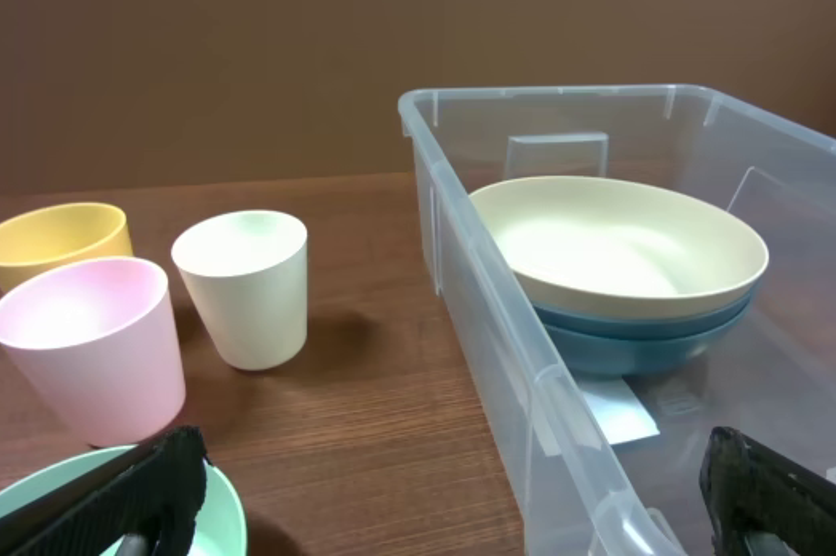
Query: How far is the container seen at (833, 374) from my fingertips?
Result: 35.4 cm
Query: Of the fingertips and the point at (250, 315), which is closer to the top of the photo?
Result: The point at (250, 315)
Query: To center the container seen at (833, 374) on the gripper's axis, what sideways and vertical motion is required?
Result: 25.1 cm right; 14.1 cm down
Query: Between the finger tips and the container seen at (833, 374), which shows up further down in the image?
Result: The finger tips
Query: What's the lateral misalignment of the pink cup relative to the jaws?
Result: 20.6 cm left
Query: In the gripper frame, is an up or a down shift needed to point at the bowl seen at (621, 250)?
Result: Down
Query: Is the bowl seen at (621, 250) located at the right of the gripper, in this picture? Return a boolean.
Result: True
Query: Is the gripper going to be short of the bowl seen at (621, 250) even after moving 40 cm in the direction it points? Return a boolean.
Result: False
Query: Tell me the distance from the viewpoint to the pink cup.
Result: 28.3 cm
